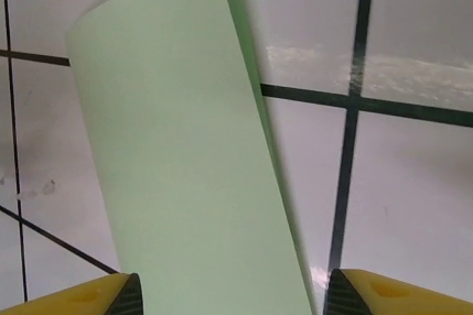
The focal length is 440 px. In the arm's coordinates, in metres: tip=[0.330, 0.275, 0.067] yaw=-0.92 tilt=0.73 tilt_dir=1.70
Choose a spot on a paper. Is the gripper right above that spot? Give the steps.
Paper: at (187, 195)
Spot straight below the gripper: (340, 225)
Offset right in the picture ≈ -0.064 m
Offset up in the picture ≈ 0.001 m
Picture right, in the arm's axes = (cos(yaw), sin(yaw)) = (cos(-0.92), sin(-0.92)) = (0.606, -0.796)
Picture up, in the arm's axes = (-sin(yaw), cos(yaw)) = (0.796, 0.606)
Move = offset right × picture right + offset up × picture up = -0.064 × (0.606, -0.796) + 0.001 × (0.796, 0.606) = (-0.038, 0.052) m
Goal = tip + move = (0.330, 0.275) + (-0.038, 0.052) = (0.292, 0.327) m
Length of the move = √((-0.038)² + 0.052²) = 0.064 m
Lined up (within 0.02 m)? 0.064 ≥ 0.02, so no
